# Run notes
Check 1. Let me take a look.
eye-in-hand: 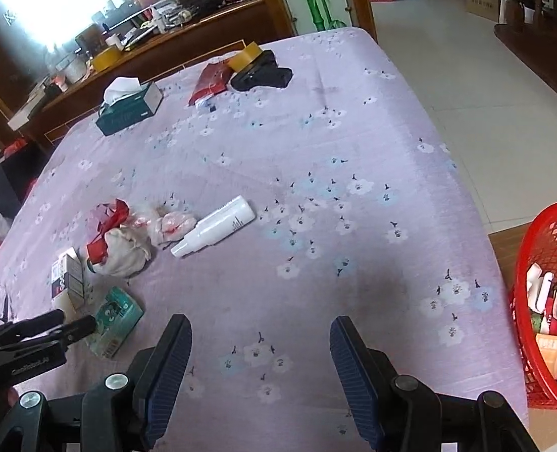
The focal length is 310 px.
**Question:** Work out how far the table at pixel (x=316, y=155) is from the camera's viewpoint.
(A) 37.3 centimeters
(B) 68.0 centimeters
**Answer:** (A) 37.3 centimeters

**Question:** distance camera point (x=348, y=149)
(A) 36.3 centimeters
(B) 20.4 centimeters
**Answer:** (A) 36.3 centimeters

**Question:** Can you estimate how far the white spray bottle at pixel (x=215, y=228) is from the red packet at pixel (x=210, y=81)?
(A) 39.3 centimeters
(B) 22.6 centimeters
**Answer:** (A) 39.3 centimeters

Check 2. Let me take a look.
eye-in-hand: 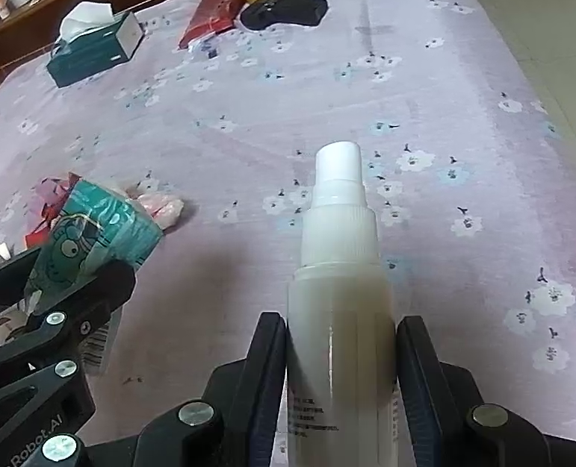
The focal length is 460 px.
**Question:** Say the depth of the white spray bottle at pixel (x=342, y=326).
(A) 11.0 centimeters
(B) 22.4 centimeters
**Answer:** (A) 11.0 centimeters

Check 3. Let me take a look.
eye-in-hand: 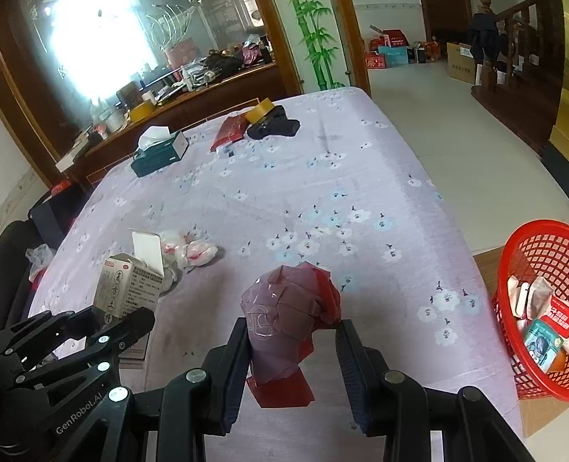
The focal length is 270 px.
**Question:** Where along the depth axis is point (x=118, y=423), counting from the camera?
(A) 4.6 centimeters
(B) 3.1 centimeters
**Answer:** (A) 4.6 centimeters

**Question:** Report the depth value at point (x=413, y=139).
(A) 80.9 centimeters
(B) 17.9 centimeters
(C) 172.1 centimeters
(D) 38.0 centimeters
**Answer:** (C) 172.1 centimeters

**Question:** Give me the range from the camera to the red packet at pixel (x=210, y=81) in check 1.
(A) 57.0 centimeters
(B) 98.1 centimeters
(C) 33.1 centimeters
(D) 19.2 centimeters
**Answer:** (A) 57.0 centimeters

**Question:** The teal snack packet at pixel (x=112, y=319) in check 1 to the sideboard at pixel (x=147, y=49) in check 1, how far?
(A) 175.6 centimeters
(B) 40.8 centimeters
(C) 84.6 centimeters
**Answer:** (C) 84.6 centimeters

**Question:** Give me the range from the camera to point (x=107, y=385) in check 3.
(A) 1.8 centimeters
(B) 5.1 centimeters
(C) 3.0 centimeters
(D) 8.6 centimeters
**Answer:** (D) 8.6 centimeters

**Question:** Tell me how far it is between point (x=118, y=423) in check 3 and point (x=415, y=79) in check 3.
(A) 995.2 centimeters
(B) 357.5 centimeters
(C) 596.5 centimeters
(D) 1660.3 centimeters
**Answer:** (B) 357.5 centimeters

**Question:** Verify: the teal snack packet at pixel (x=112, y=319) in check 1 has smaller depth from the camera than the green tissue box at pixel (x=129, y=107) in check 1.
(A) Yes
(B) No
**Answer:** (A) Yes

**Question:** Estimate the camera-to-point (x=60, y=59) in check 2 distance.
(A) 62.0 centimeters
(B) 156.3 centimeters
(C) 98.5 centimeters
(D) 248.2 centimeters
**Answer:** (A) 62.0 centimeters

